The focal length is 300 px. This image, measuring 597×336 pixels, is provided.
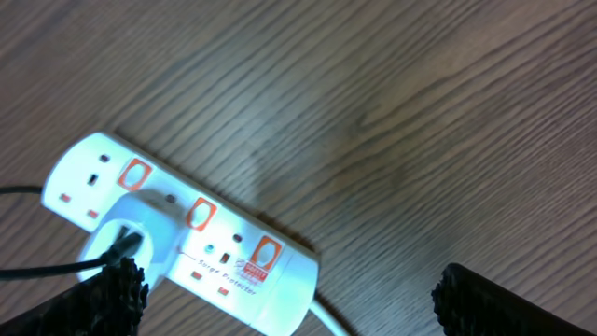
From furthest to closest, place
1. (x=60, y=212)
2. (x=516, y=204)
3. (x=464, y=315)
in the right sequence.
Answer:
1. (x=516, y=204)
2. (x=60, y=212)
3. (x=464, y=315)

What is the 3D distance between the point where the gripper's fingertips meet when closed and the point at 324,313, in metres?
0.156

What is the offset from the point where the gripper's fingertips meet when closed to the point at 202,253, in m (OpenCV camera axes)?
(-0.065, 0.026, 0.119)

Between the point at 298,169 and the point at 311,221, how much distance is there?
1.66 inches

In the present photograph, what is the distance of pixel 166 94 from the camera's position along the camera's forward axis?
229 millimetres

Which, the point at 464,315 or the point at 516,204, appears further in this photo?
the point at 516,204

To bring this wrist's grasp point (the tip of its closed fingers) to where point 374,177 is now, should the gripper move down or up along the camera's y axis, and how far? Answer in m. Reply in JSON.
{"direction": "up", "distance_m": 0.026}

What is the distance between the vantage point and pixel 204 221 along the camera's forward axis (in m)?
0.213

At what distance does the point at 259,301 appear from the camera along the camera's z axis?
0.215 m

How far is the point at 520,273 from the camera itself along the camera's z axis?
23.9 centimetres

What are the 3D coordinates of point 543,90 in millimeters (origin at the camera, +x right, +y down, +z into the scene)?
(186, -58, 226)

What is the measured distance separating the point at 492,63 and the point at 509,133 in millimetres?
55

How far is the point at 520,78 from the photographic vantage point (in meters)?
0.225

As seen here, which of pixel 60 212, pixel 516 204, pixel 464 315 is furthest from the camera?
pixel 516 204

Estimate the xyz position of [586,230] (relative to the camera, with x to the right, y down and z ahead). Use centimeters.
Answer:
(22.7, 4.9, 23.5)

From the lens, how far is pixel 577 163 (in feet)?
0.756

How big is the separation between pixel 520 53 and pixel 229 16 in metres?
0.218

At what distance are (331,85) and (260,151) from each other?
7.3cm

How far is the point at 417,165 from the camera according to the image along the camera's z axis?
0.232 meters

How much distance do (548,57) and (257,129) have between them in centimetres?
22.3

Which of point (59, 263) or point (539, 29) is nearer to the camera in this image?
point (539, 29)

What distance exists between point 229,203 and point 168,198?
4.3 cm

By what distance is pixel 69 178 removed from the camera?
210mm

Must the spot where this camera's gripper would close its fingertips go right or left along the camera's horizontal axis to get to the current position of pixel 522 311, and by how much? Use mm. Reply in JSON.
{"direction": "right", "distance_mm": 49}

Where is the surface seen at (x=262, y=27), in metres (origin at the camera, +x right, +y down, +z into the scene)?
(-0.025, -0.103, 0.223)

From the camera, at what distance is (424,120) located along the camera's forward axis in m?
0.229

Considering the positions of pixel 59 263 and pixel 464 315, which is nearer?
pixel 464 315
